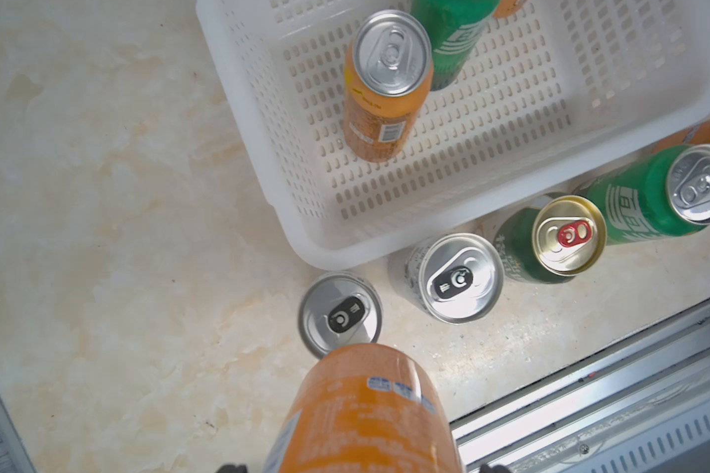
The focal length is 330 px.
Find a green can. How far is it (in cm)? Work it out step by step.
Pixel: (670, 193)
Edges: (648, 158), (680, 236)
Apparent size = √((680 - 648)² + (236 - 158)²) = 84 px
True size ≈ 6.0 cm
Distance = focal length · true size / apparent size = 330 · 6.0 / 84 = 23.6 cm
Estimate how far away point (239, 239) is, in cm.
34.7
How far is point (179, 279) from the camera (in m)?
0.348
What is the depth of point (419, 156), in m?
0.343
